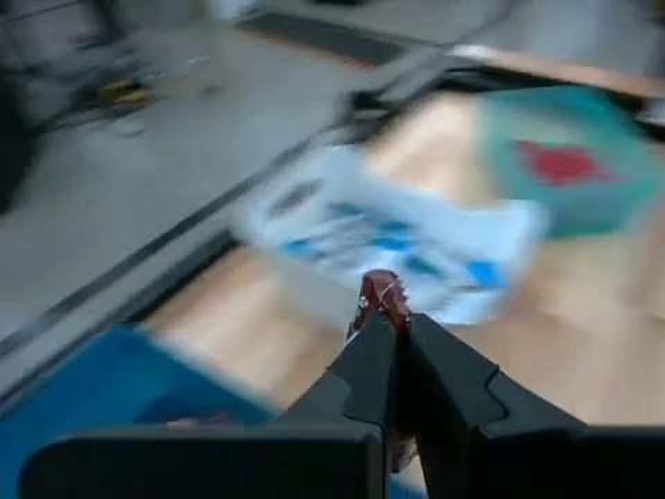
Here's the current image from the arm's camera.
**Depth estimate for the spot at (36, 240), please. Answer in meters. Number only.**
1.827

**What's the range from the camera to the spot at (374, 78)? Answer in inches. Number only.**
103.8

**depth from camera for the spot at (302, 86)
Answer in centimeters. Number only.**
263.2

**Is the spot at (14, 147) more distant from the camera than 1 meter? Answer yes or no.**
yes

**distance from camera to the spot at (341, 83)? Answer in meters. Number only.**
2.622

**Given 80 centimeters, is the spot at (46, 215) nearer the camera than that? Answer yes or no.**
no

